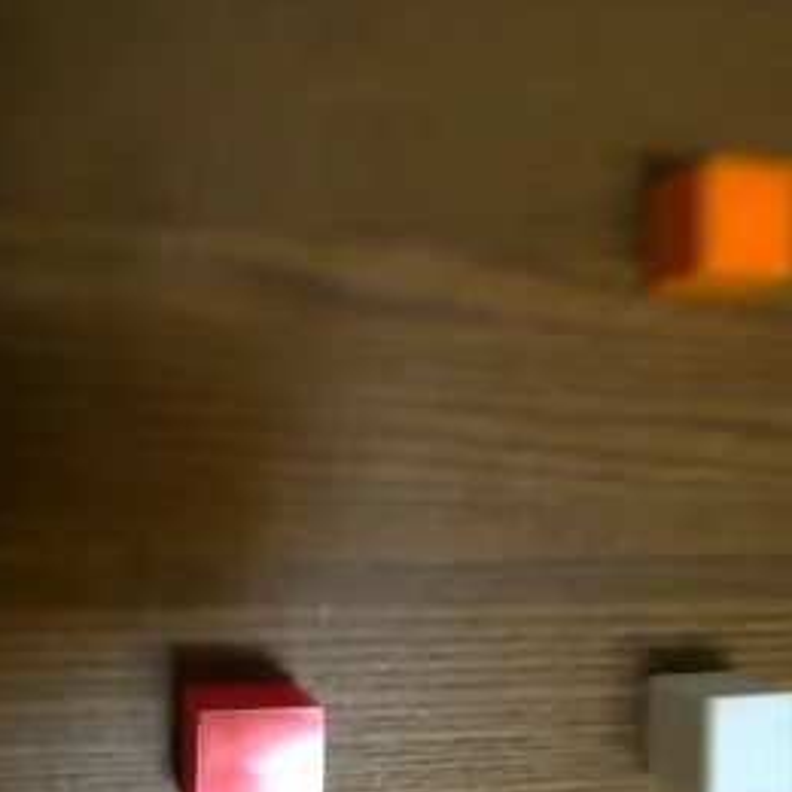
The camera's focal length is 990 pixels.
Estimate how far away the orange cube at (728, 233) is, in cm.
21.9
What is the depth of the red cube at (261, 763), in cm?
19.4
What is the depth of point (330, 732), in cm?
22.5
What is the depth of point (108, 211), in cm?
21.1
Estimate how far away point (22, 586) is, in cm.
20.8
